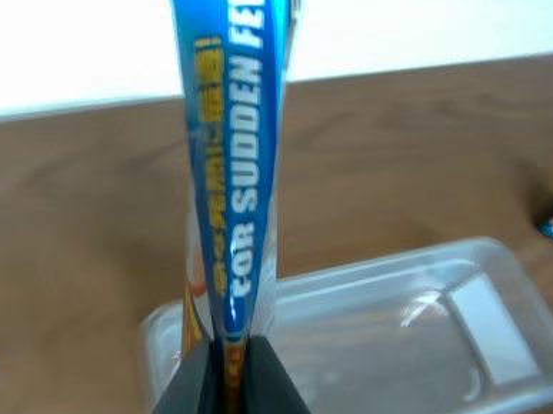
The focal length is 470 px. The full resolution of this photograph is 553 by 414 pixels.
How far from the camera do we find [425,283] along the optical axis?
492 mm

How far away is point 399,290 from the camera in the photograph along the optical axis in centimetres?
49.6

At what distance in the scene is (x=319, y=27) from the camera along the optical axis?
0.569 meters

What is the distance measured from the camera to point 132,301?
434mm

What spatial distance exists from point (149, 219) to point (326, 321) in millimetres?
210

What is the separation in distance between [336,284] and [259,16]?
402 millimetres

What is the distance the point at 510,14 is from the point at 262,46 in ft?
2.398

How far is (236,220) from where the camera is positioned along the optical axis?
0.245ft

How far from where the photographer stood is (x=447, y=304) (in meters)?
0.499

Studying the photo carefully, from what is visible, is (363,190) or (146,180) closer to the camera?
(146,180)

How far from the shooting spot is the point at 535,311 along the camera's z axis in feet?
1.287

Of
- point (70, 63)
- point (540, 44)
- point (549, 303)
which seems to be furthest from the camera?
point (540, 44)

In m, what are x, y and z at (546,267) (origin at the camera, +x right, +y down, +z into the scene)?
(0.303, 0.068, 0.562)

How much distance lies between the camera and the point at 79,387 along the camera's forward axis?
384mm

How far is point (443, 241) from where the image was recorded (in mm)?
554

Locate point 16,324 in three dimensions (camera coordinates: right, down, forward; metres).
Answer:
(-0.237, 0.108, 0.399)

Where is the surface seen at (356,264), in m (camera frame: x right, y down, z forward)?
(0.073, 0.054, 0.447)

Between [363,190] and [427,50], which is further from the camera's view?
[427,50]

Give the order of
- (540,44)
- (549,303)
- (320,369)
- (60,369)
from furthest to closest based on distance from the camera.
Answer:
(540,44), (549,303), (320,369), (60,369)

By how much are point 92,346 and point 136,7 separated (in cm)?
33.4

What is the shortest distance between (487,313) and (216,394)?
1.389 ft

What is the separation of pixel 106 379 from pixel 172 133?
0.293 meters

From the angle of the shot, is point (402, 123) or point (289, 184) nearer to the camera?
point (289, 184)
